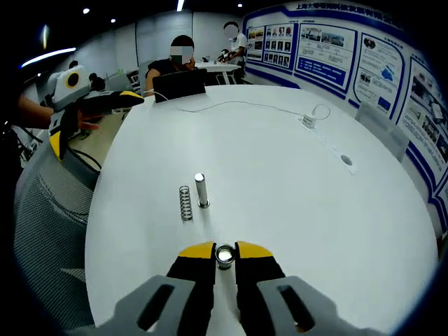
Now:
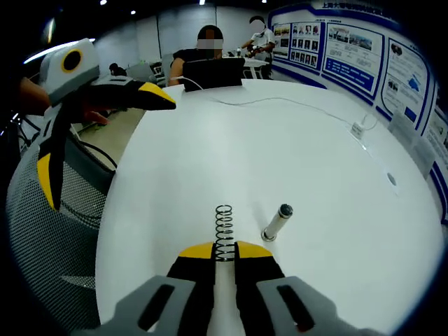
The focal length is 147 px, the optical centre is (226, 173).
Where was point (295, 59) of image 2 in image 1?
[268, 61]
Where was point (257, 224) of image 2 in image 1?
[196, 196]
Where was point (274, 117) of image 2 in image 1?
[225, 119]
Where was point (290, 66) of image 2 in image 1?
[263, 68]
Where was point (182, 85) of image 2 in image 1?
[153, 96]
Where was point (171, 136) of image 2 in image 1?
[142, 141]
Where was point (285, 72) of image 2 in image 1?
[258, 74]
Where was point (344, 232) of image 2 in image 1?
[276, 203]
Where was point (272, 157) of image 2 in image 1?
[215, 150]
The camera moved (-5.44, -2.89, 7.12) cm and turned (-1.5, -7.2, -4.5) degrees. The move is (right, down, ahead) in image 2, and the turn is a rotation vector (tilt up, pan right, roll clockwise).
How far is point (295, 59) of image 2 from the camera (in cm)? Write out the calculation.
Same point in image 1: (268, 61)
Lens distortion: too large to triangulate
Depth ~ 230.9 cm
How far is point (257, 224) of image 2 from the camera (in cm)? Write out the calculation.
Same point in image 1: (196, 196)
Lens distortion: small
Corrected for the turn = (196, 196) rotated by (1.5, 7.2, 4.5) degrees = (213, 190)
Parallax in x = 213 - 257 = -44 px
Pixels from centre = 213 - 226 = -13 px
Depth = (focal length * move right - pixels from centre * move ahead) / parallax = (147 * (-5.44) - (-13) * 7.12) / (-44) = (-799.68 - (-92.56)) / (-44) = -707.12 / (-44) = 16.1 cm
